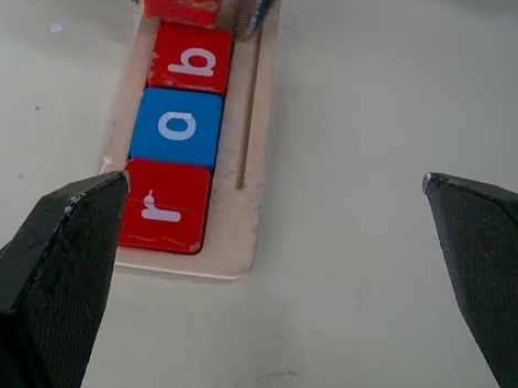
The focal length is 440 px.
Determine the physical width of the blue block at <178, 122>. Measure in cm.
Close to 3.1 centimeters.
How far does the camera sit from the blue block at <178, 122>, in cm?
It's about 16.1 centimeters away.
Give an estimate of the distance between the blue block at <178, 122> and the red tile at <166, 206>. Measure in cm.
Around 3.3 centimeters.
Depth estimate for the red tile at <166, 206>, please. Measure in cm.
Around 14.6 centimeters.
